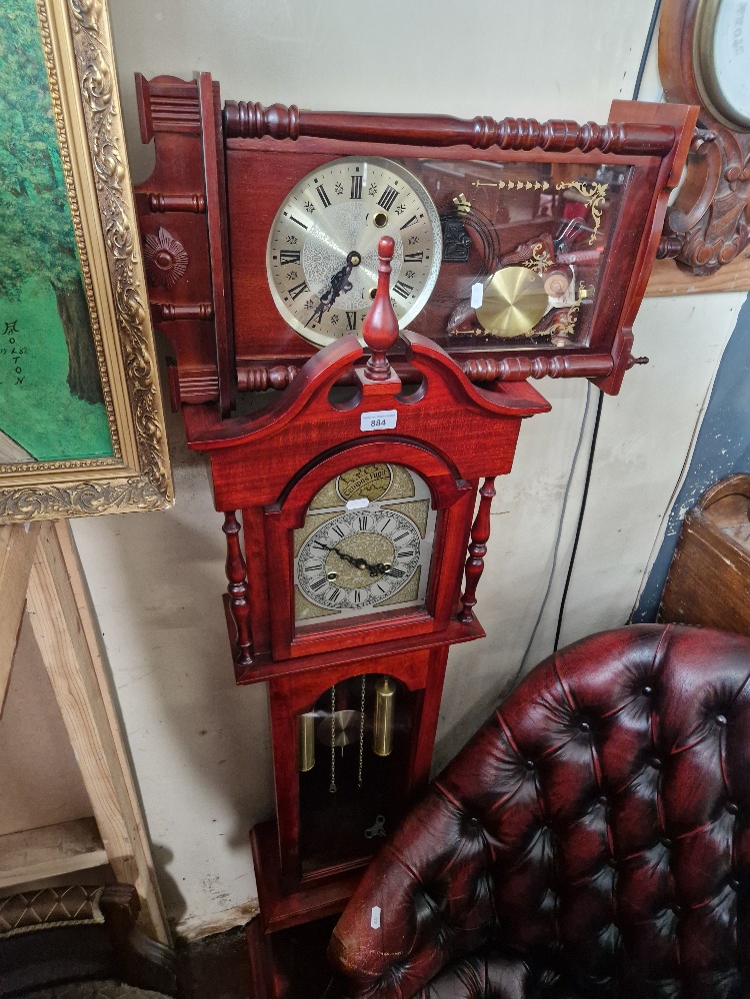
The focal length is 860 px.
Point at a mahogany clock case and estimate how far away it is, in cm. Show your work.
Pixel: (481, 234)
Opposite edges: (145, 234), (657, 234)
Apparent size = 657 - 145 = 512 px
Actual size ≈ 62.8 cm
Distance = focal length * actual size / apparent size = 860 * 62.8 / 512 = 105.5 cm
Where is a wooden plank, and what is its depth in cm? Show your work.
Pixel: (91, 713)
Opposite edges: (40, 527), (157, 938)
Apparent size = sqrt((157 - 40)^2 + (938 - 527)^2) = 427 px
Actual size ≈ 65.9 cm
Distance = focal length * actual size / apparent size = 860 * 65.9 / 427 = 132.7 cm
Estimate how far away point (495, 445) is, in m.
1.125
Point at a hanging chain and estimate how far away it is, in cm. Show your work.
Pixel: (361, 732)
Opposite edges: (359, 786), (363, 673)
Apparent size = sqrt((363 - 359)^2 + (786 - 673)^2) = 113 px
Actual size ≈ 19.7 cm
Distance = focal length * actual size / apparent size = 860 * 19.7 / 113 = 149.9 cm
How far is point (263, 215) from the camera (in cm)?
100.2
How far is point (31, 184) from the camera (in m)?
0.899
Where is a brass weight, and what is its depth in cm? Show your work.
Pixel: (383, 716)
Opposite edges: (381, 755), (386, 676)
Apparent size = sqrt((386 - 381)^2 + (755 - 676)^2) = 79 px
Actual size ≈ 13.1 cm
Distance = focal length * actual size / apparent size = 860 * 13.1 / 79 = 142.6 cm
